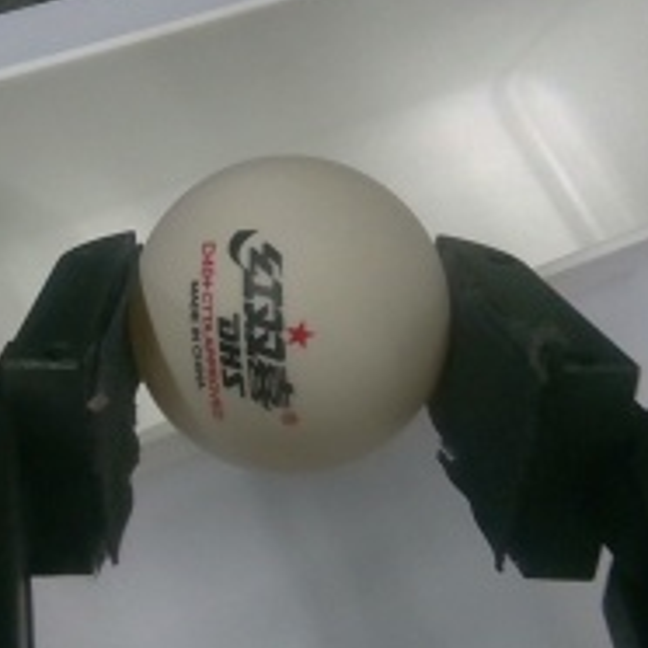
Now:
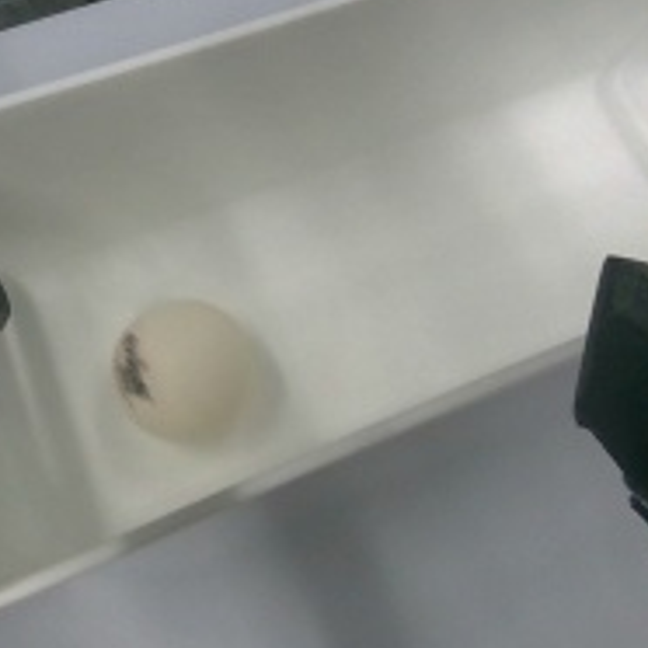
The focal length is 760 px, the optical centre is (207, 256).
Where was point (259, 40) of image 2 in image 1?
[173, 38]
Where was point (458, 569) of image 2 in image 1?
[359, 526]
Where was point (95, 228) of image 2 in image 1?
[27, 213]
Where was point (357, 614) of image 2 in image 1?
[267, 569]
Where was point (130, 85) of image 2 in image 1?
[55, 76]
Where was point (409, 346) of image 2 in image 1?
hidden
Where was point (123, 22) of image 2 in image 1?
[58, 23]
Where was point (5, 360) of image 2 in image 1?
out of view
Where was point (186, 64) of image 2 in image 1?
[106, 58]
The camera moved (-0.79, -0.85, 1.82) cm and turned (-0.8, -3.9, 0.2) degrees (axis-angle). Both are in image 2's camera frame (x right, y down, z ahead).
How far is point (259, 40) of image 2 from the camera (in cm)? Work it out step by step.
In image 1: (173, 38)
Lens distortion: small
Corrected for the turn = (173, 38) rotated by (0.8, 3.9, -0.2) degrees = (224, 27)
Parallax in x = 224 - 259 = -35 px
Pixels from centre = 224 - 207 = 17 px
Depth = (focal length * move right - pixels from centre * move ahead) / parallax = (760 * (-0.79) - 17 * 1.82) / (-35) = (-600.4 - 30.94) / (-35) = -631.34 / (-35) = 18.0 cm
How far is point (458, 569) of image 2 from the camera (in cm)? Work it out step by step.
In image 1: (359, 526)
Lens distortion: small
Corrected for the turn = (359, 526) rotated by (0.8, 3.9, -0.2) degrees = (414, 518)
Parallax in y = 518 - 569 = -51 px
Pixels from centre = 518 - 256 = 262 px
Depth = (focal length * move down - pixels from centre * move ahead) / parallax = (760 * (-0.85) - 262 * 1.82) / (-51) = (-646 - 476.84) / (-51) = -1122.84 / (-51) = 22.0 cm
